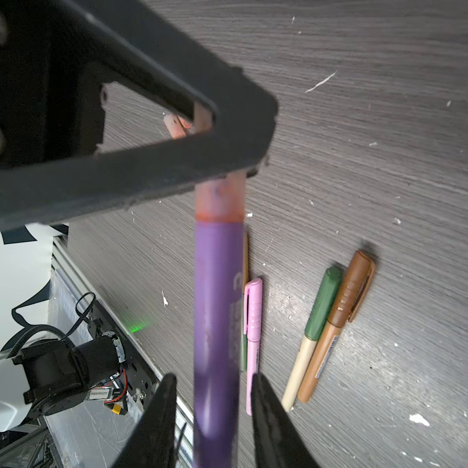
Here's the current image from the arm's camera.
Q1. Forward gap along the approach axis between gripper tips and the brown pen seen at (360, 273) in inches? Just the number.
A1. 3.8

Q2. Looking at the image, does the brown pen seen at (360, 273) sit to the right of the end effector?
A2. yes

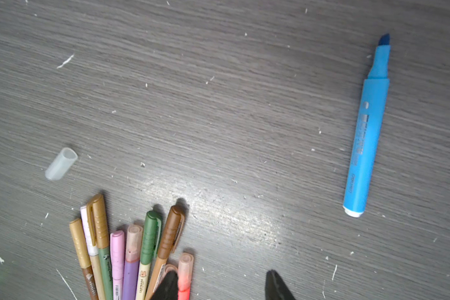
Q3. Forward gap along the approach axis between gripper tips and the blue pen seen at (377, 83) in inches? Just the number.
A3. 3.7

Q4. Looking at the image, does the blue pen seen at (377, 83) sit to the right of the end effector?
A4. yes

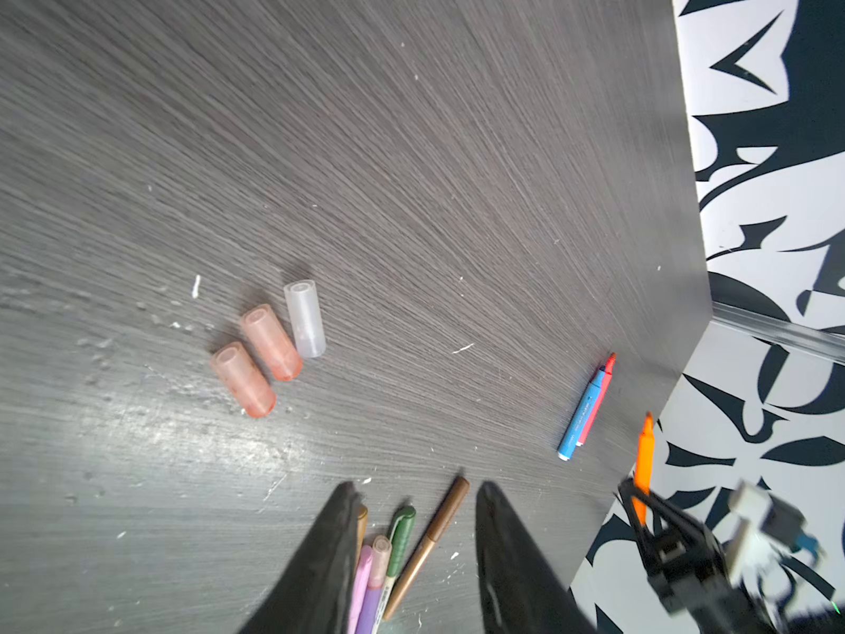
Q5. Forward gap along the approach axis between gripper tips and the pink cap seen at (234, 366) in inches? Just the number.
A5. 2.8

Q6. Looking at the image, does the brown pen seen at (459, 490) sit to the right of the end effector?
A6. yes

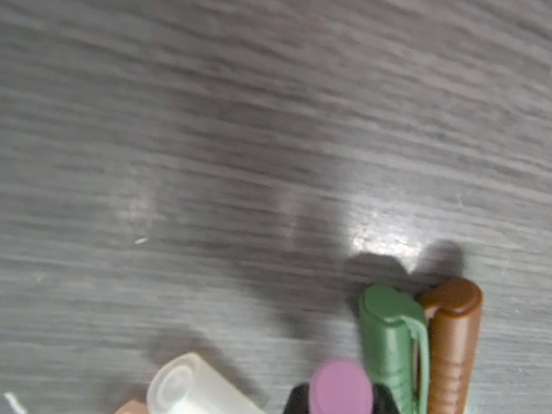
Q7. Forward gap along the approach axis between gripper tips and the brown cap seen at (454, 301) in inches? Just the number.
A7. 0.5

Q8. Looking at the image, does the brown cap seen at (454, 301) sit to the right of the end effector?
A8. yes

